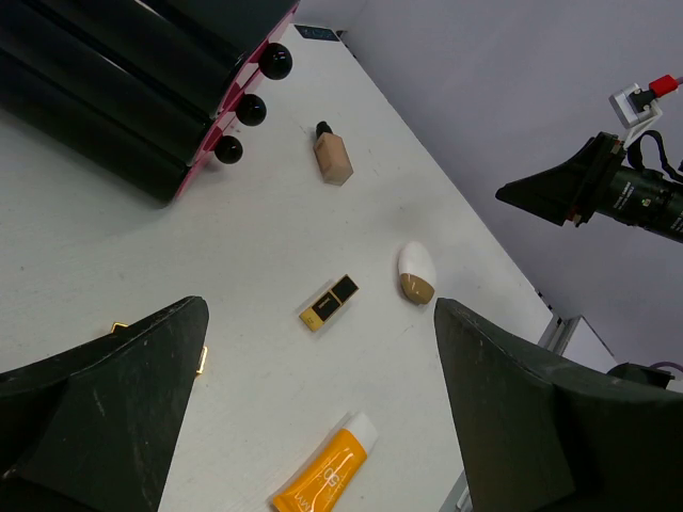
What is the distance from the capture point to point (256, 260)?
1.460 ft

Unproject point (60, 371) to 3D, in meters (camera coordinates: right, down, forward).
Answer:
(-0.053, 0.022, 0.081)

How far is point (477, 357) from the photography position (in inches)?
4.18

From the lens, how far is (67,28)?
0.29 meters

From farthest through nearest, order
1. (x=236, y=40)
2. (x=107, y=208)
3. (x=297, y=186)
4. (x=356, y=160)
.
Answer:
1. (x=356, y=160)
2. (x=297, y=186)
3. (x=107, y=208)
4. (x=236, y=40)

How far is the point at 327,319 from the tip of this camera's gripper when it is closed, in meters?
0.28

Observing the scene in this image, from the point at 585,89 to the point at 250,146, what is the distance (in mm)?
545

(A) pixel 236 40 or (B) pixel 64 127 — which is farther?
(B) pixel 64 127

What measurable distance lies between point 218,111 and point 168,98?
4.1 centimetres

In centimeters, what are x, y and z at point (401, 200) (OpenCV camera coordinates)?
(10.7, -9.4, 65.9)

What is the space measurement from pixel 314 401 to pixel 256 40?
315mm

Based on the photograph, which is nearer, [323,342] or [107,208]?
[107,208]

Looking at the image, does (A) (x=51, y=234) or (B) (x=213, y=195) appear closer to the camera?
(A) (x=51, y=234)

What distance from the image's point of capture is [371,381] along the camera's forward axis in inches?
17.68

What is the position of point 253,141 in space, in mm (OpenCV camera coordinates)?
(-102, -152, 536)

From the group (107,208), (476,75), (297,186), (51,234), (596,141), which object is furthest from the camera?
(476,75)

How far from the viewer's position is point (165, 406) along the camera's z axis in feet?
0.38

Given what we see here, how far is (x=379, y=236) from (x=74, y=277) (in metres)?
0.37

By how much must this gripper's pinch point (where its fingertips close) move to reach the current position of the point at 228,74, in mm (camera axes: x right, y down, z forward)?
(-69, -149, 147)

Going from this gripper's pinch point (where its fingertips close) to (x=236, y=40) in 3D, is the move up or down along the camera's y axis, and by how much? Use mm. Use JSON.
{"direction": "up", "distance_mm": 176}

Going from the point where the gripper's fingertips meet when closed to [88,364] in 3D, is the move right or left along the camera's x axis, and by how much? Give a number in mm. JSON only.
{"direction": "left", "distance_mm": 45}

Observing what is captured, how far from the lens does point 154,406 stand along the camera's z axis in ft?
0.36

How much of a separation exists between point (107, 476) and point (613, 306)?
0.87 metres

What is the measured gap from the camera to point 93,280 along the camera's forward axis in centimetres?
34.3

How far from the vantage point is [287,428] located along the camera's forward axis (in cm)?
37.2

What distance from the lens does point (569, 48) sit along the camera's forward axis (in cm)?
66.0

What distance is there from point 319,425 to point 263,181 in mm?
286
